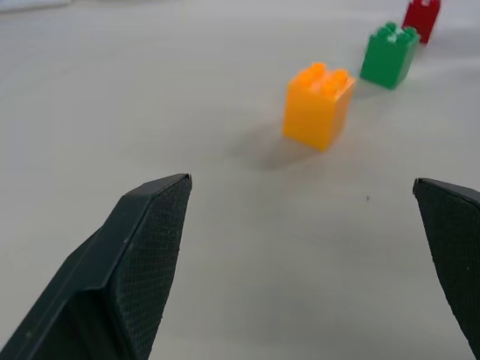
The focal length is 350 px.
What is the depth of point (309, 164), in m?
0.215
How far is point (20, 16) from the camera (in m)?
0.358
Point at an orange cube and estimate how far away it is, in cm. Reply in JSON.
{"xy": [319, 93], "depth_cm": 20.3}
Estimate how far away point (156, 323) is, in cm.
7.3
